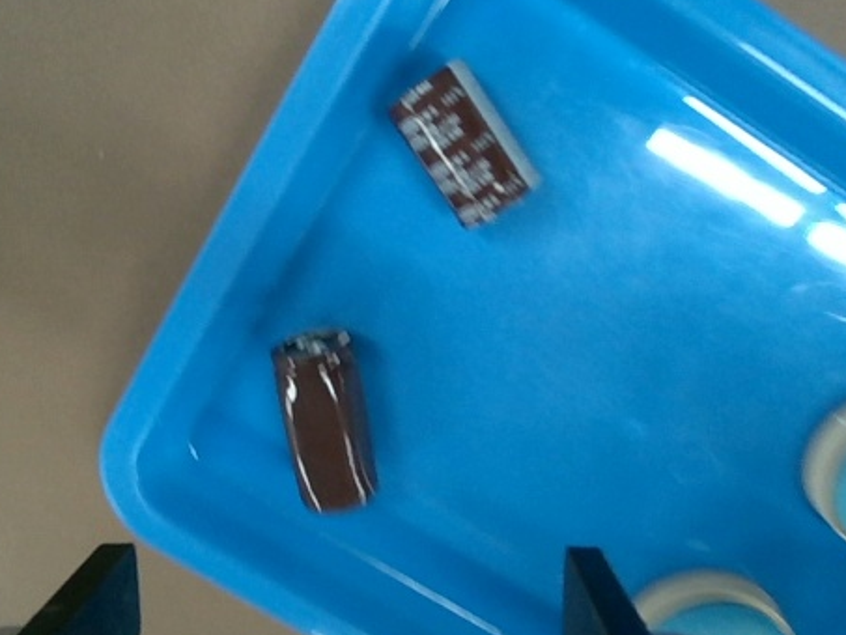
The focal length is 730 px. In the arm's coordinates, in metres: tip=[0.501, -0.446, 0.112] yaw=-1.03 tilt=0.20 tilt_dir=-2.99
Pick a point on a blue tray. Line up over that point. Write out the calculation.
Blue tray: at (749, 243)
Where the gripper would land: (391, 394)
Error right in the picture ≈ 0.125 m
Error up in the picture ≈ 0.058 m
Picture right, in the arm's axes = (cos(yaw), sin(yaw)) = (cos(-1.03), sin(-1.03)) = (0.515, -0.857)
Picture up, in the arm's axes = (-sin(yaw), cos(yaw)) = (0.857, 0.515)
Move = error right × picture right + error up × picture up = 0.125 × (0.515, -0.857) + 0.058 × (0.857, 0.515) = (0.114, -0.077) m
Goal = tip + move = (0.501, -0.446) + (0.114, -0.077) = (0.615, -0.523) m
Length of the move = √(0.114² + (-0.077)²) = 0.138 m
Lined up before the move (within 0.02 m)? 0.138 ≥ 0.02, so no
